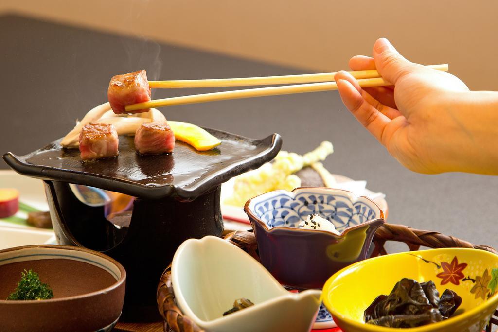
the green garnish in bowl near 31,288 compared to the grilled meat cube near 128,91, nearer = green garnish in bowl
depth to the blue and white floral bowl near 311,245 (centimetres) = 50.0
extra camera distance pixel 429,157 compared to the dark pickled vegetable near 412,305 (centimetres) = 7.9
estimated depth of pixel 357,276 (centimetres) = 49.6
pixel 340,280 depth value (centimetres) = 48.6
